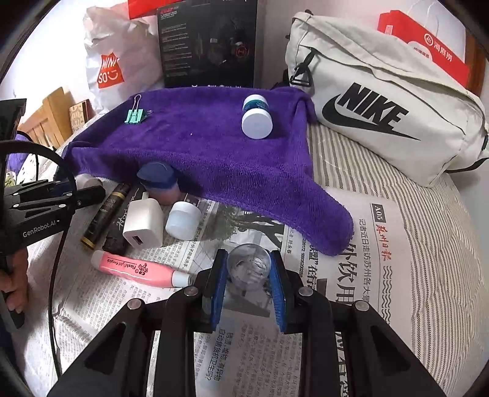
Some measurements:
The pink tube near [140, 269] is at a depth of 4 in.
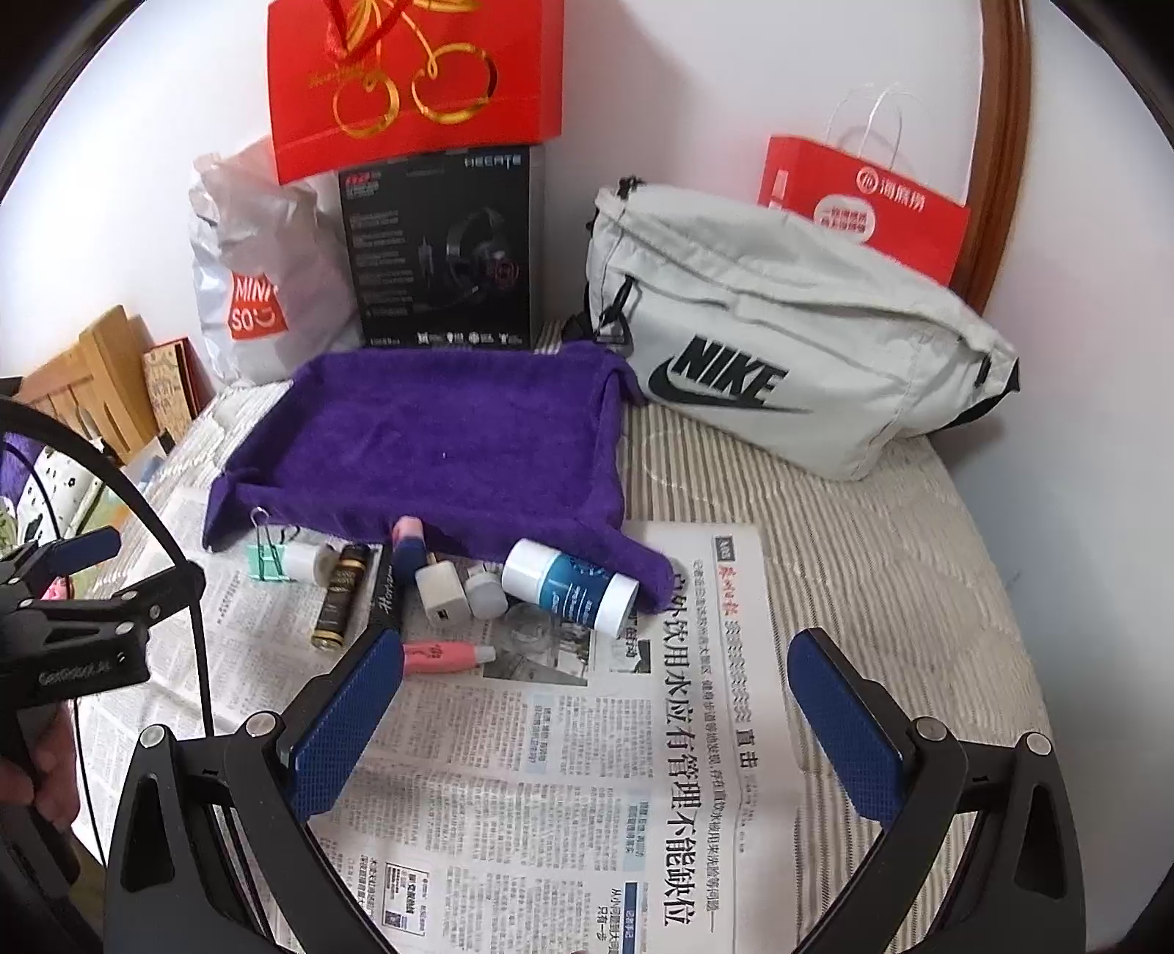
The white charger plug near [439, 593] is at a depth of 10 in.
